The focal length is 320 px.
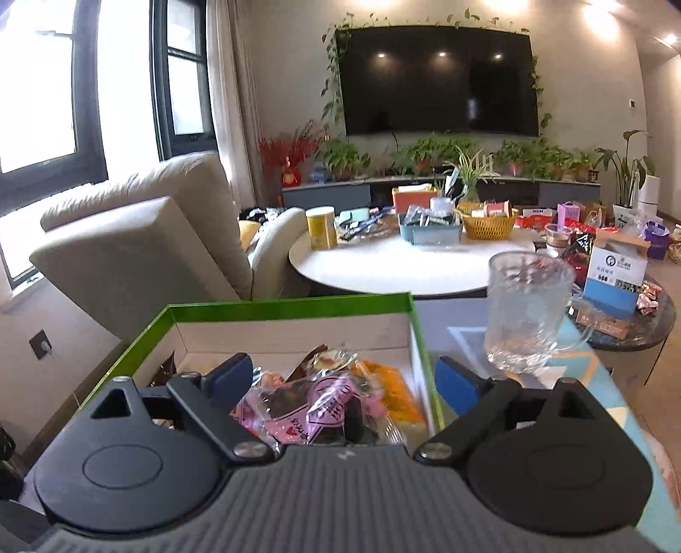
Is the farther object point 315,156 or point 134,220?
point 315,156

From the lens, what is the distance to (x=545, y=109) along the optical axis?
180.4 centimetres

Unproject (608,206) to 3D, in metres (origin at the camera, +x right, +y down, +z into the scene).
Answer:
(2.229, -0.655, 1.912)

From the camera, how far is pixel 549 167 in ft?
6.220

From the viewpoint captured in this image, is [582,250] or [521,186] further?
[521,186]

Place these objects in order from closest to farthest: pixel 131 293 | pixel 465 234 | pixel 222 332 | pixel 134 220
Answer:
pixel 222 332
pixel 134 220
pixel 131 293
pixel 465 234

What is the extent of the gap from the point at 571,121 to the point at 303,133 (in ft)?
7.130

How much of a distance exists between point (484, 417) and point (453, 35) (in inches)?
101.04

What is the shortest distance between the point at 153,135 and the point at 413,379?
74.87 inches

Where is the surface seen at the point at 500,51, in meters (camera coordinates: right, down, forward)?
(1.163, -1.731, 1.662)

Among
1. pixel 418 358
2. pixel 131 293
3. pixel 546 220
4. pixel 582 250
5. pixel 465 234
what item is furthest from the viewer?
pixel 546 220

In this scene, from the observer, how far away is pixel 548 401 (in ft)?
0.222

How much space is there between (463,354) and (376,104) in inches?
87.41

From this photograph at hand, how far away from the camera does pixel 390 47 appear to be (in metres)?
1.807

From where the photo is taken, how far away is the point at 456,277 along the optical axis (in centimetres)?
66.0

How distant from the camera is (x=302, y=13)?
1763 mm

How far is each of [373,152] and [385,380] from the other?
7.426 ft

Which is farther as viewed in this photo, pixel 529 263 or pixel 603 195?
pixel 603 195

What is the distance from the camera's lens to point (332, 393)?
0.600 ft

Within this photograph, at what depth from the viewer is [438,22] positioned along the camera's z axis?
65.47 inches

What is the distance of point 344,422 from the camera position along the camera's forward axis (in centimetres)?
16.8

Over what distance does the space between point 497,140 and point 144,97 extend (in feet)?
7.882

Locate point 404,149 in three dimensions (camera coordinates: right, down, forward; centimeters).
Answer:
(44.0, -98.4, 214.9)
